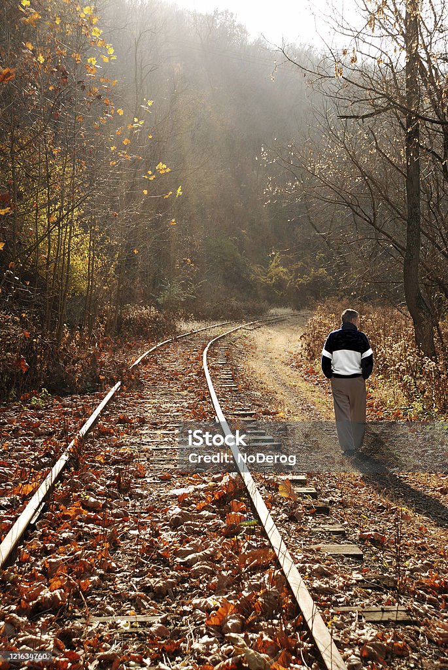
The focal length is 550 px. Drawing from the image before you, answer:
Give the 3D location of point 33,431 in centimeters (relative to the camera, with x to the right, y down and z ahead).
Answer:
(-299, 152, 861)

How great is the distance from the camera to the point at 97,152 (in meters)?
15.9

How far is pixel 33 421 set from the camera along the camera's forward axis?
9.19 meters

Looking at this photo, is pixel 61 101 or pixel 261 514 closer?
pixel 261 514

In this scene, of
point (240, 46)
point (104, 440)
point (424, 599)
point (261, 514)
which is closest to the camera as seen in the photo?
point (424, 599)

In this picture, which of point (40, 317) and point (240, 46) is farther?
point (240, 46)

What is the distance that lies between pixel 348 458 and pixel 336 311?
18933mm

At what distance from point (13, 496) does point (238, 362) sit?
1119 cm

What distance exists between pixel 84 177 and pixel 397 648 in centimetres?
1412

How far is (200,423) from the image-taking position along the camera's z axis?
8930 millimetres

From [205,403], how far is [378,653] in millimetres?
7322

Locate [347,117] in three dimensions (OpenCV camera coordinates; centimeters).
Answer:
(240, -421, 1061)

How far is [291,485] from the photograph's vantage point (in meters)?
6.11

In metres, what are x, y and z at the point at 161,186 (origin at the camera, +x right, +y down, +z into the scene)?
(-3.74, -8.86, 32.59)

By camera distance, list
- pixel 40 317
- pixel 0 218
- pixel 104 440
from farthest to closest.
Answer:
1. pixel 40 317
2. pixel 0 218
3. pixel 104 440

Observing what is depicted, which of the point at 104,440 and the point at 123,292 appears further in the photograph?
the point at 123,292

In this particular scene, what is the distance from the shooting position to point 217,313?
36.4m

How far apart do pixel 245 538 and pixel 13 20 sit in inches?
459

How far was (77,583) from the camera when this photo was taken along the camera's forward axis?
13.3ft

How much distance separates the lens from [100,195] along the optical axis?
57.2 ft

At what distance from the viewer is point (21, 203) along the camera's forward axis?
1270 cm

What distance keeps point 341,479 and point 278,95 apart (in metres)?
72.2

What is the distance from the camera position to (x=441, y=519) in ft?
18.7
